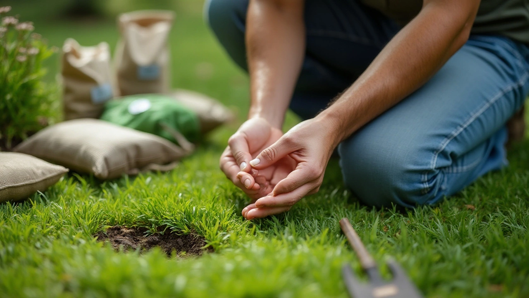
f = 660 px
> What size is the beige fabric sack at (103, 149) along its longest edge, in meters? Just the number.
0.30
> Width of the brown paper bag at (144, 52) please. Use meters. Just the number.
0.11
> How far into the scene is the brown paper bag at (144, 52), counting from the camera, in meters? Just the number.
1.43
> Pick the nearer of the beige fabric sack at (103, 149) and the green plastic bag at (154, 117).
beige fabric sack
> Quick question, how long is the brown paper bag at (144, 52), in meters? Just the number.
0.18
